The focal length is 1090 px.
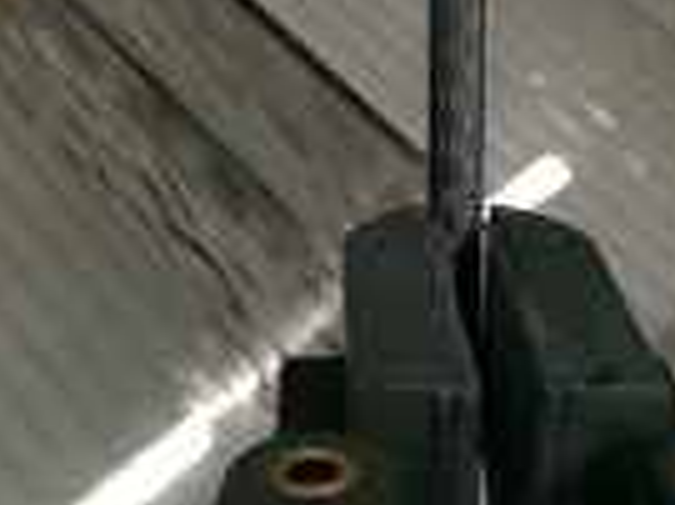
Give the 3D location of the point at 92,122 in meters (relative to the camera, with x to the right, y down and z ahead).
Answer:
(-0.059, -0.032, 0.264)

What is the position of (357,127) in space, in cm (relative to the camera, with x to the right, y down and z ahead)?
(0.4, -2.6, 22.8)

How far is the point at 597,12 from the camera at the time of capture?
346mm

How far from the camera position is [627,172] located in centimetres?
31.6

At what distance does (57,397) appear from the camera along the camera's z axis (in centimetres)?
26.3

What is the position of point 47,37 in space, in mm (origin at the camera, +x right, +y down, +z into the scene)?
(-67, -50, 253)

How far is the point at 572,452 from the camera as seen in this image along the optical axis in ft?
0.248

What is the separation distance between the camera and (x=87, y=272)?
28.0 cm

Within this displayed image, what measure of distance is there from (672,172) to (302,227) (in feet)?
0.499

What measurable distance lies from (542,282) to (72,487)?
18.9cm

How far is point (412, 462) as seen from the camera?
0.254 ft

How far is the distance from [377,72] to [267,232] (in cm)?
11.8

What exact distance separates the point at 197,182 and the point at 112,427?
67mm

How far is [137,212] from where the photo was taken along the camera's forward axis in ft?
0.895

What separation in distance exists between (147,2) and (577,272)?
203 millimetres

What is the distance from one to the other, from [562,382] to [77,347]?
0.211 meters

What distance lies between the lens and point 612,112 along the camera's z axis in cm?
32.6

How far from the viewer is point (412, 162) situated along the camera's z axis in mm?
220
